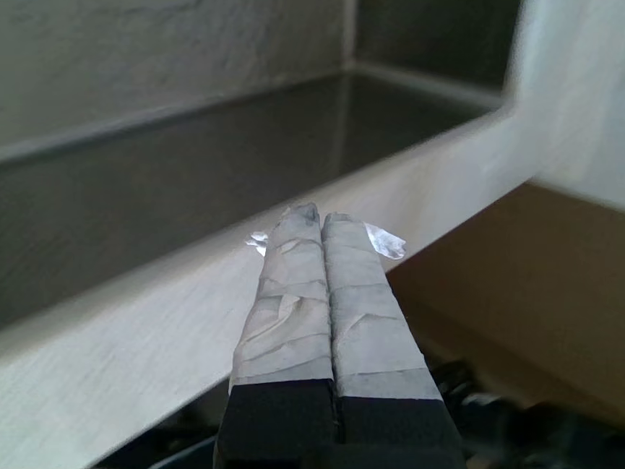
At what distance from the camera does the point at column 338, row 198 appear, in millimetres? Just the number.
359
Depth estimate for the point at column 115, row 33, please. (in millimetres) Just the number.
371
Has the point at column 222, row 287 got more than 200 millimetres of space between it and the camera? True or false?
True
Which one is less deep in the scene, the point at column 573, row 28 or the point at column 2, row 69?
point at column 2, row 69
